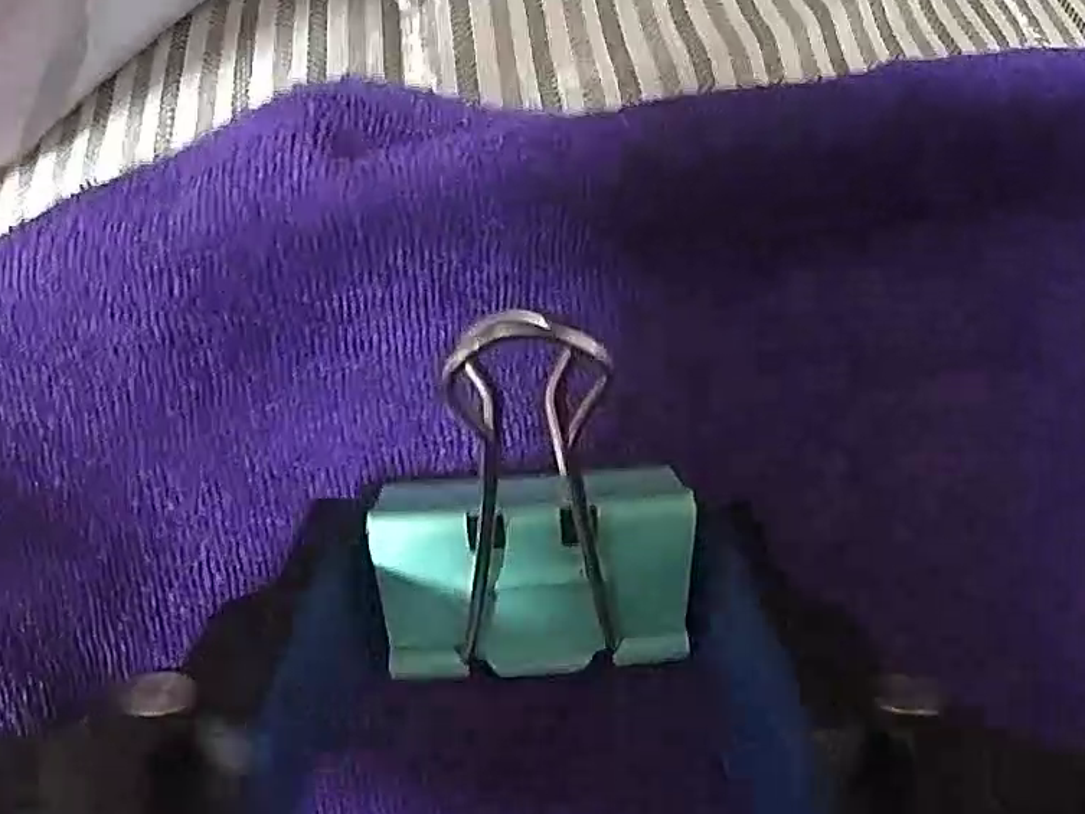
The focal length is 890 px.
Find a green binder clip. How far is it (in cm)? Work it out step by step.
Position in the image: (526, 577)
Endpoints: (379, 495), (687, 490)
Apparent size = sqrt((687 - 379)^2 + (495 - 490)^2) = 308 px
Physical size ≈ 3.9 cm
Depth = focal length * physical size / apparent size = 890 * 3.9 / 308 = 11.3 cm
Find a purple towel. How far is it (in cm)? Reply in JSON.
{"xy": [943, 317], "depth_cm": 14.0}
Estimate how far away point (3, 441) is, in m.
0.107
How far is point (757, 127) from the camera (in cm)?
12.3
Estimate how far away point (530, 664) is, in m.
0.111
